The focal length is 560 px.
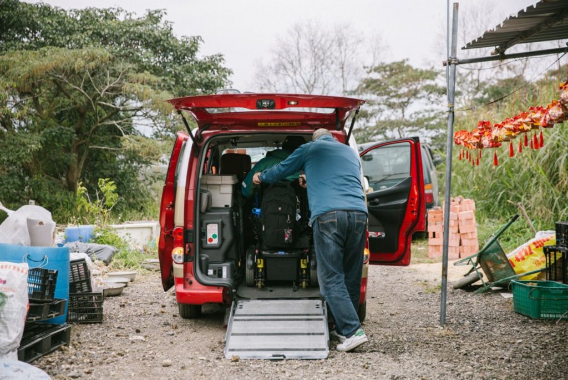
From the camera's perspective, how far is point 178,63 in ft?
59.4

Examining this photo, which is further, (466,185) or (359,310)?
(466,185)

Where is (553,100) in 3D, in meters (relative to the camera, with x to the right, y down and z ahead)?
(2.62, -0.87, 5.45)

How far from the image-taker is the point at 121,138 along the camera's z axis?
1538 centimetres

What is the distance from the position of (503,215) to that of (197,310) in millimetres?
7291

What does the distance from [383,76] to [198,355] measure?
80.6 ft

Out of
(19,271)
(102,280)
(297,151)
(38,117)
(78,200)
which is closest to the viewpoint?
(19,271)

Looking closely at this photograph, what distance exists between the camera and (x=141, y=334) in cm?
515

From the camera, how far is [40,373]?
135 inches

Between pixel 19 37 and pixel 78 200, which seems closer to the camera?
pixel 78 200

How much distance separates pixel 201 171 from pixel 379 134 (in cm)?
2229

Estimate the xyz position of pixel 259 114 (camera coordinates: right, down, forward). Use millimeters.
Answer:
(-223, -678, 5059)

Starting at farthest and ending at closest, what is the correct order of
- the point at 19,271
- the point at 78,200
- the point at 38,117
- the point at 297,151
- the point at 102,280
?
the point at 38,117
the point at 78,200
the point at 102,280
the point at 297,151
the point at 19,271

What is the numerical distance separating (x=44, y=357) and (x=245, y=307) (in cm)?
163

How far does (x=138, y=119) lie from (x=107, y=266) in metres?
8.86

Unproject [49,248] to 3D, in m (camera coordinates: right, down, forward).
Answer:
(-2.02, 0.50, 4.82)

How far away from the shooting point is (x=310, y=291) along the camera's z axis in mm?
5219

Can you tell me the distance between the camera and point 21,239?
16.2ft

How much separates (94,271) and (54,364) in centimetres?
353

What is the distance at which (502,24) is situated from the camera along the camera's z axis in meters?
4.57

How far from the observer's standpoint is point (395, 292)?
7.22m

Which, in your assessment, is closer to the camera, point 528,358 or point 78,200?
point 528,358

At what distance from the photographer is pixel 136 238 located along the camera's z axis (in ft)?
34.4
